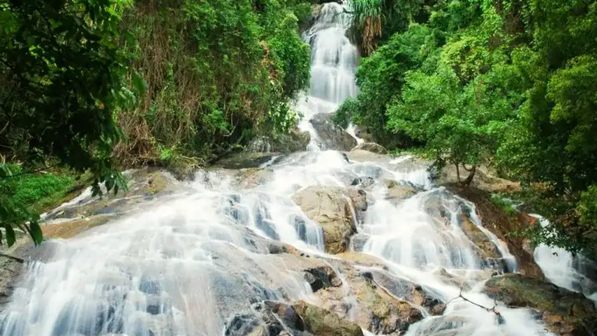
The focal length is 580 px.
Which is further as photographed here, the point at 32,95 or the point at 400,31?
the point at 400,31

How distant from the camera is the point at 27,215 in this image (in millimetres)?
2842

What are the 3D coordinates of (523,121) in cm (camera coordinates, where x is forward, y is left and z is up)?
(874, -335, 69)

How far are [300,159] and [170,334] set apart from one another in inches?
396

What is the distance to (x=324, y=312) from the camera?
24.9 feet

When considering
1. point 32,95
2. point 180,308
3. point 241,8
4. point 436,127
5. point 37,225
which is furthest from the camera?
point 241,8

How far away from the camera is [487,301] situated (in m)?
9.13

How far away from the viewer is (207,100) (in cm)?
1535

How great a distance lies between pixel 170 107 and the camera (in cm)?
1475

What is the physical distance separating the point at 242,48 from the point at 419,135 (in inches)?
214

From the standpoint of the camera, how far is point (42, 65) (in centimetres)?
271

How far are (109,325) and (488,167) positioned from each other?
11.4 metres

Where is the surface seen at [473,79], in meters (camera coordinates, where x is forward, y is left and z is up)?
(16.88, -5.04, 2.56)

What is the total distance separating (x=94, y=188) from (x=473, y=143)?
432 inches

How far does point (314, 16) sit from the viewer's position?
96.5 feet

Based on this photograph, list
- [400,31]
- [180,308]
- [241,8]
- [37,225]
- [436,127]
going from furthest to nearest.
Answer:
[400,31] → [241,8] → [436,127] → [180,308] → [37,225]

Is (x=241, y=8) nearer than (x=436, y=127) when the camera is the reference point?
No

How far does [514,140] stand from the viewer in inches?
345

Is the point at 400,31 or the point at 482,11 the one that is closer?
the point at 482,11

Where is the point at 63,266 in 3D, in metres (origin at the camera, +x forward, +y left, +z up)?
(8.33, 3.46, -1.45)

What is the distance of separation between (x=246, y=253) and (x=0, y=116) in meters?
6.38

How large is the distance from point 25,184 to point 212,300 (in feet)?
21.9

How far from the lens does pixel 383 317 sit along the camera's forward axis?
8.37 meters
